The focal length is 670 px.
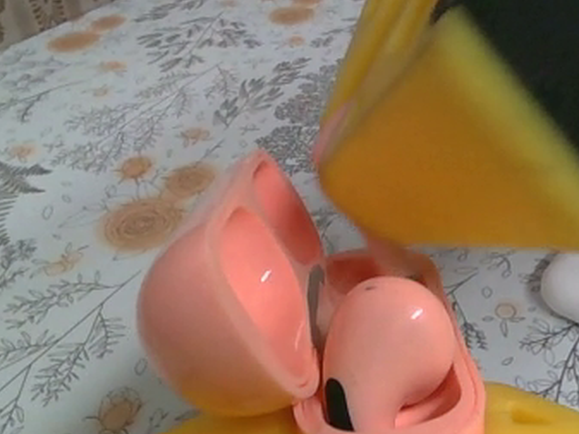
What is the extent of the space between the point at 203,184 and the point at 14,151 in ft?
0.44

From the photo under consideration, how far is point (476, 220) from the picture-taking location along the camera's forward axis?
3.09 inches

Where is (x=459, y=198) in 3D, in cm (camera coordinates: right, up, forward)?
(2.0, 0.2, 7.7)

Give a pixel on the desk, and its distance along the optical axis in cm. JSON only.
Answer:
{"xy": [31, 206], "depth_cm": 39.4}

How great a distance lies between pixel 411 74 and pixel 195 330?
0.03 m

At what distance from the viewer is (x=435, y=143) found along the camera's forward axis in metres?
0.07

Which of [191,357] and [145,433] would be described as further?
[145,433]

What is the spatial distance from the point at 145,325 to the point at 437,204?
0.04 metres

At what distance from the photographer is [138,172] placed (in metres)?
0.41

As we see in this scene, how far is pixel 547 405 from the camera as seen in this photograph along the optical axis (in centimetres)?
7.8

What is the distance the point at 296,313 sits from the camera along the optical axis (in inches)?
3.23

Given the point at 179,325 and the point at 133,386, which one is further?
the point at 133,386

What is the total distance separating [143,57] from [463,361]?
499 mm

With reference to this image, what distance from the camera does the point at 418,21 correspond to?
7.7 centimetres

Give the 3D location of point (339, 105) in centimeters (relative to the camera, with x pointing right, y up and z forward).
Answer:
(0.8, 1.8, 10.9)

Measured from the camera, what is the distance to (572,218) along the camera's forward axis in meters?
0.07

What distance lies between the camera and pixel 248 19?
1.900 feet

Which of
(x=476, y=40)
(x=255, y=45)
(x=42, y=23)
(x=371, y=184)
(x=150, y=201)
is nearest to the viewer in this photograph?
(x=476, y=40)
